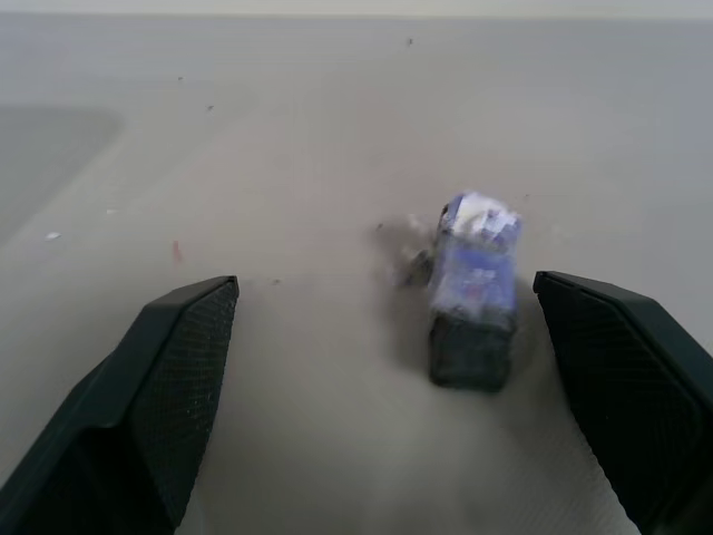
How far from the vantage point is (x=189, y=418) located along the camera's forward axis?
0.239 ft

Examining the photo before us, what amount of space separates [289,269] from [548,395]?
0.075 meters

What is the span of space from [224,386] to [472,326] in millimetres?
58

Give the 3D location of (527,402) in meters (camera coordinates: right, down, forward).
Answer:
(0.040, 0.031, 0.098)

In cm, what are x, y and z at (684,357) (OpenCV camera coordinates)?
(4.8, 1.3, 6.1)

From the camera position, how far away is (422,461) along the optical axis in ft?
0.298

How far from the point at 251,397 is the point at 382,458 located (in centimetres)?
3.2

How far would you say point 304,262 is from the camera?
0.129 metres

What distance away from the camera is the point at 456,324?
9.5 cm

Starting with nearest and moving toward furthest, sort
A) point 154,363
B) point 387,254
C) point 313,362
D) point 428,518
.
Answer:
point 154,363 → point 428,518 → point 313,362 → point 387,254

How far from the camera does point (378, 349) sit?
109mm

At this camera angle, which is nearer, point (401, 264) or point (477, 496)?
point (477, 496)

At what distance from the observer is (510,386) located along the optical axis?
0.101 meters

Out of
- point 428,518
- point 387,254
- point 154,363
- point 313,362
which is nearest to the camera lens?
point 154,363

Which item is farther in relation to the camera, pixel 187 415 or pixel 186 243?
pixel 186 243

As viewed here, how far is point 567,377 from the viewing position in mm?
85

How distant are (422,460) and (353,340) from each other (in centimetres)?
3.3

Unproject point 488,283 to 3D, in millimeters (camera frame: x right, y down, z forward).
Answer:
(31, 4, 99)

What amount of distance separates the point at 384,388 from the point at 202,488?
0.143 ft

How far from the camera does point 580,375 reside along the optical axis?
0.082 metres

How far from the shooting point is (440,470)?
3.52 inches

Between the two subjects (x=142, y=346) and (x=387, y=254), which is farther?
(x=387, y=254)
